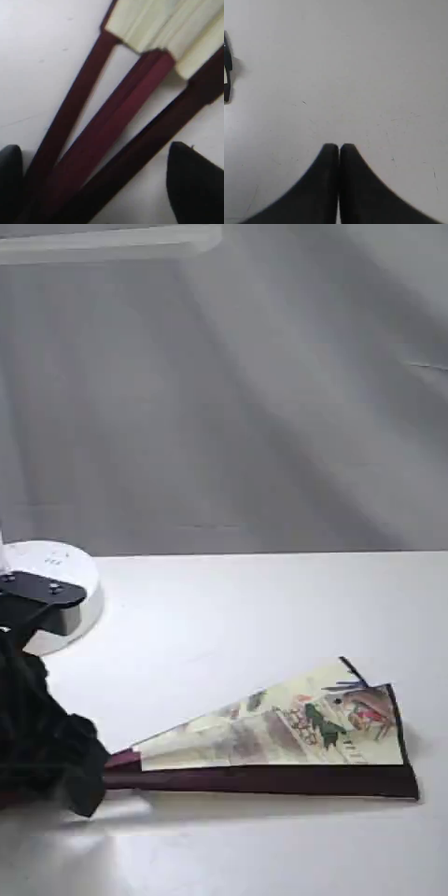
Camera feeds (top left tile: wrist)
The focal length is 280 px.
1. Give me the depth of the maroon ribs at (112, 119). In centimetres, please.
13.2 centimetres
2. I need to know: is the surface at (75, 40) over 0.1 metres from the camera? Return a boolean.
true
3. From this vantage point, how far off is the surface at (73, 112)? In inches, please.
5.3 inches
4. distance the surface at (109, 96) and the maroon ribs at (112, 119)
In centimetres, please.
1.4 centimetres
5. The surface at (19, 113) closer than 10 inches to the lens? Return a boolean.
true
